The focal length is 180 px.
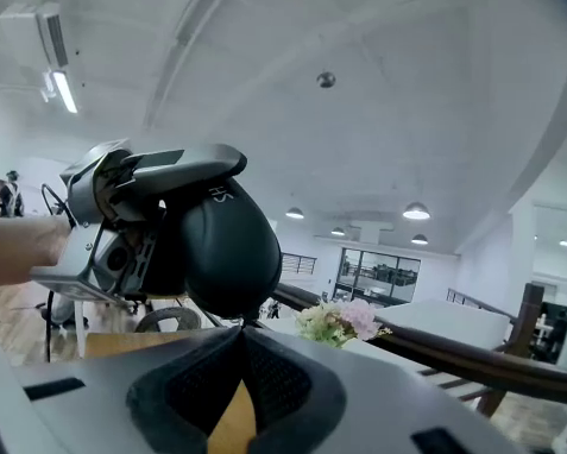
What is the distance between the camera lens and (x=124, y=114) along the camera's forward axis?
2.538m

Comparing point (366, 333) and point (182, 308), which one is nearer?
point (366, 333)

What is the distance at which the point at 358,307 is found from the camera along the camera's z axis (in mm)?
374

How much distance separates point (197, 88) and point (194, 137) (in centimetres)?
138.0

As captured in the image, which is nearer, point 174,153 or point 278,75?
point 174,153

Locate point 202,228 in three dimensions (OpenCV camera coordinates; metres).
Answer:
(-0.048, 0.001, 0.099)

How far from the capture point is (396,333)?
0.409 meters

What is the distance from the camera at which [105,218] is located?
8.9cm

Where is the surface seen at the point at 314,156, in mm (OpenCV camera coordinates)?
(702, -1536, 3857)

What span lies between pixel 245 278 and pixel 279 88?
10.129 feet

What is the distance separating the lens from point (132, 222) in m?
0.115

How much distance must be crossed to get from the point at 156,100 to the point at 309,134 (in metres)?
2.941

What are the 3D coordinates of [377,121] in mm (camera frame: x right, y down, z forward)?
(1569, -1687, 2647)

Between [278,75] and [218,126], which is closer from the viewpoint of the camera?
[278,75]

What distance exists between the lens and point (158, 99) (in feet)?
7.791

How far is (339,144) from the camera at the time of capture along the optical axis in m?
3.376

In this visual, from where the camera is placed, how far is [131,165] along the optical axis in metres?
0.100

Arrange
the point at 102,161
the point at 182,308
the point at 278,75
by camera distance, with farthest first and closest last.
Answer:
the point at 278,75, the point at 182,308, the point at 102,161

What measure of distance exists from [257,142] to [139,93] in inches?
98.71

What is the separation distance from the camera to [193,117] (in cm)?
295.1

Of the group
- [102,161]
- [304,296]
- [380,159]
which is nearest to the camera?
[102,161]

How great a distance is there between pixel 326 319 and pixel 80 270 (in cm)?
43.1

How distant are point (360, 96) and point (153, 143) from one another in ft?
13.979
